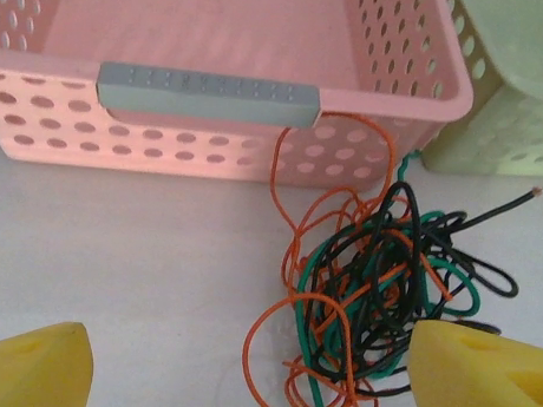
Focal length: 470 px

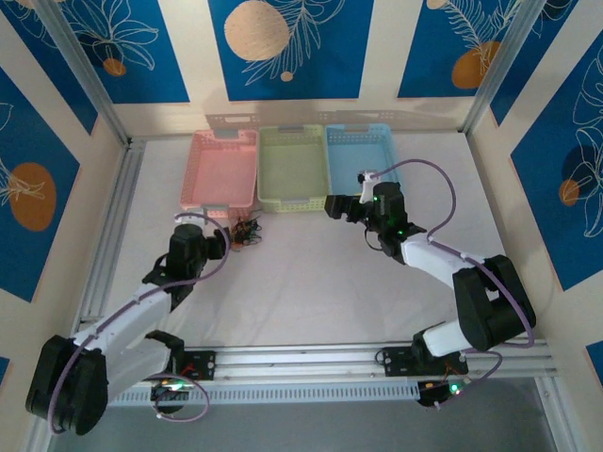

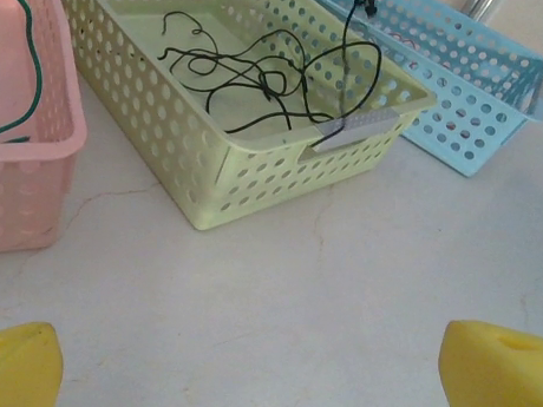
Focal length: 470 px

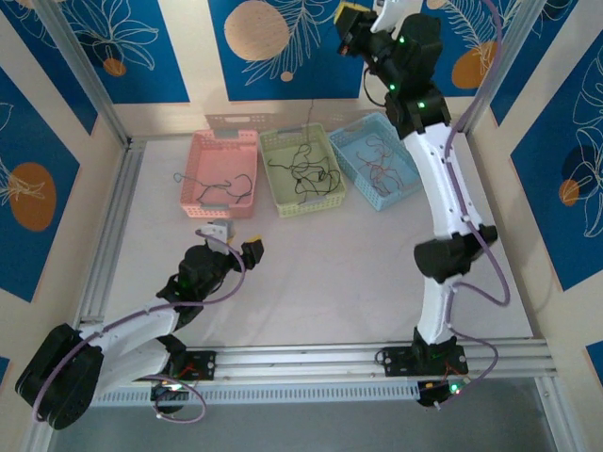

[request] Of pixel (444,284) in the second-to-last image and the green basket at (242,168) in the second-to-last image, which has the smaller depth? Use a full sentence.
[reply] Between pixel (444,284) in the second-to-last image and the green basket at (242,168) in the second-to-last image, the one more in the foreground is the green basket at (242,168) in the second-to-last image.
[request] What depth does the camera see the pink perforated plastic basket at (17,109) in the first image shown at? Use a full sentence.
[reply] In camera coordinates, the pink perforated plastic basket at (17,109) in the first image shown has a depth of 17.9 cm.
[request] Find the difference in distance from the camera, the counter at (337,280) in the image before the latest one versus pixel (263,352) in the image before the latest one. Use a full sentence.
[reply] The camera's distance to the counter at (337,280) in the image before the latest one is greater than its distance to pixel (263,352) in the image before the latest one by 5.5 cm.
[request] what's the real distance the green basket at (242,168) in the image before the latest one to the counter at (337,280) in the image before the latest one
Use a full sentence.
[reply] The 3D distance between the green basket at (242,168) in the image before the latest one and the counter at (337,280) in the image before the latest one comes to 10.5 cm.
